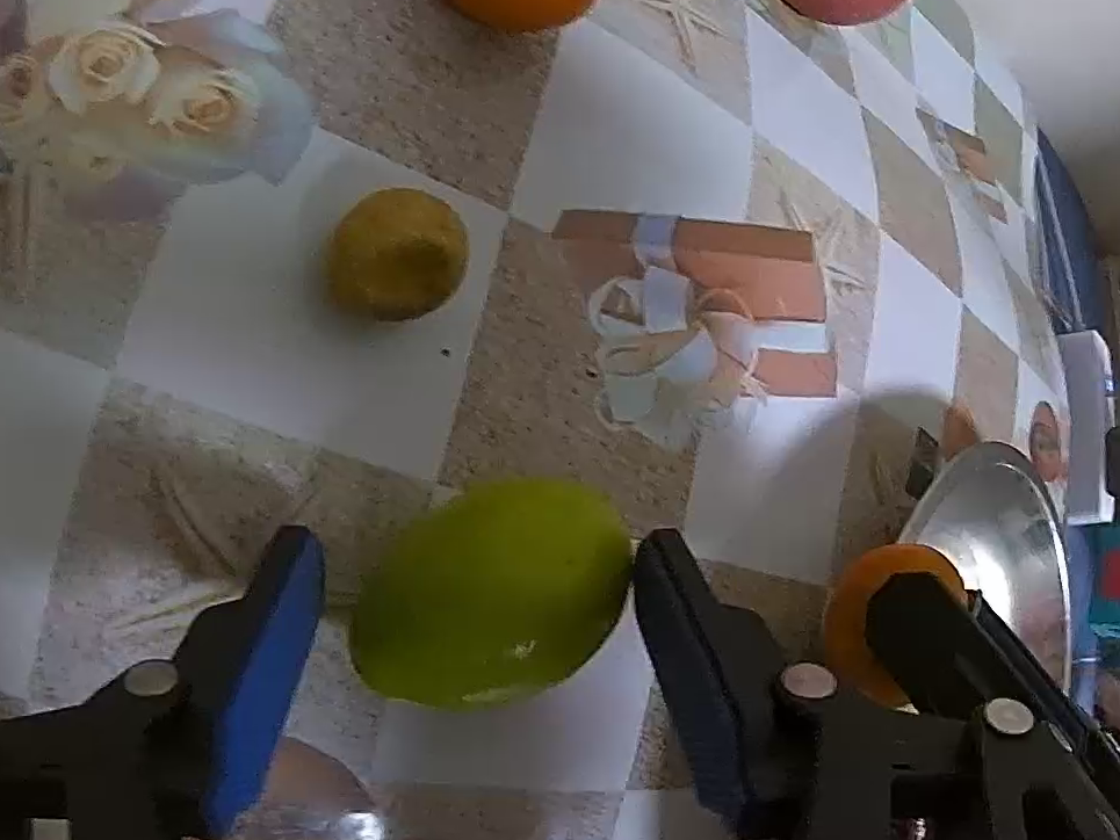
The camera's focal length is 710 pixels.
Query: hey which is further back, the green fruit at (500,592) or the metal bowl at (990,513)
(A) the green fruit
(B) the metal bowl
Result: B
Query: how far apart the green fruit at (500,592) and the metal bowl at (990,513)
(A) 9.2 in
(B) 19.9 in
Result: A
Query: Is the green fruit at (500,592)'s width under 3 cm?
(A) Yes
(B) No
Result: B
